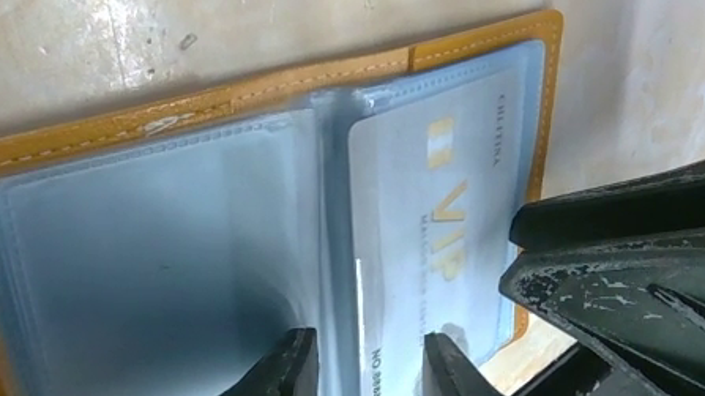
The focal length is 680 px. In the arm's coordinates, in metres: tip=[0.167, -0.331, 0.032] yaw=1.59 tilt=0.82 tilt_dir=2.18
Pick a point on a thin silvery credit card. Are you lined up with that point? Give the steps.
Thin silvery credit card: at (434, 150)
Going straight down, the gripper lands at: (333, 331)
Gap right in the image ≈ 0.028 m
Gap up in the image ≈ 0.037 m
Image right, in the arm's axes = (cos(yaw), sin(yaw)) = (cos(1.59), sin(1.59)) = (-0.019, 1.000)
Image up, in the arm's axes = (-sin(yaw), cos(yaw)) = (-1.000, -0.019)
Move = gap right × image right + gap up × image up = 0.028 × (-0.019, 1.000) + 0.037 × (-1.000, -0.019) = (-0.038, 0.027) m
Goal = tip + move = (0.167, -0.331) + (-0.038, 0.027) = (0.129, -0.304) m
Length of the move = √((-0.038)² + 0.027²) = 0.047 m
Lined up (within 0.02 m)? 0.047 ≥ 0.02, so no
